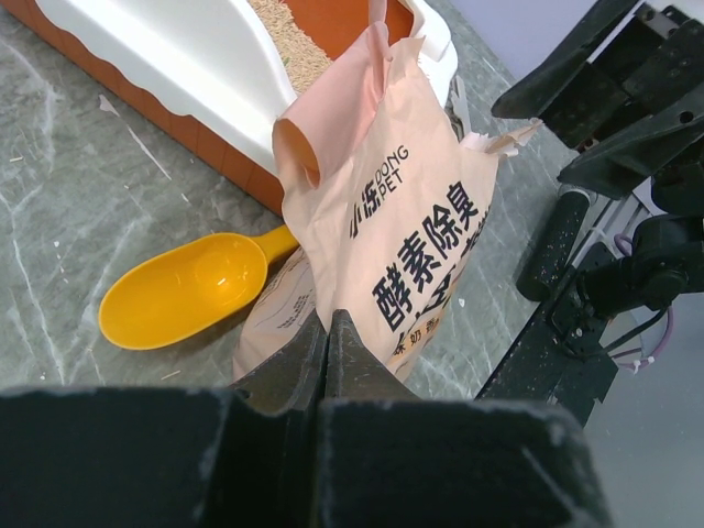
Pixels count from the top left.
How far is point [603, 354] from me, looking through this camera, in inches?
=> 20.6 in
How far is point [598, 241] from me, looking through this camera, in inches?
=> 24.3 in
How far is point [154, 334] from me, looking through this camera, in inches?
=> 10.8 in
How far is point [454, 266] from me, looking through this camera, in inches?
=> 8.3 in
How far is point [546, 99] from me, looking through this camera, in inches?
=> 11.8 in
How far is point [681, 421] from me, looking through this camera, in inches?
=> 21.5 in
